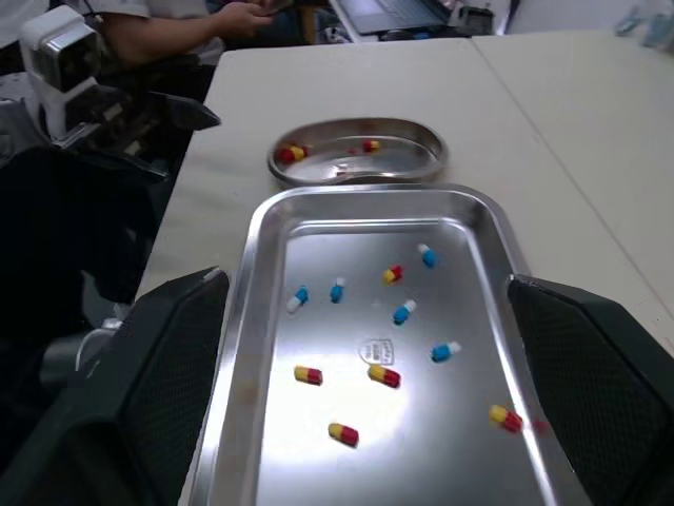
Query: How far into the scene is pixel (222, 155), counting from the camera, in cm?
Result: Close to 46.0 centimetres.
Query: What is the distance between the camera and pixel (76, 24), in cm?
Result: 27.9 centimetres from the camera.
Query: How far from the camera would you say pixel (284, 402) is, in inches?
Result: Somewhere near 10.3 inches.
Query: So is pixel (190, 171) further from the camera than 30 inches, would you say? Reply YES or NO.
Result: NO.
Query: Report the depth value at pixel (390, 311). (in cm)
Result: That's 31.1 centimetres.
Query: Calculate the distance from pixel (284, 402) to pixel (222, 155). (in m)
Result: Close to 0.301 metres.
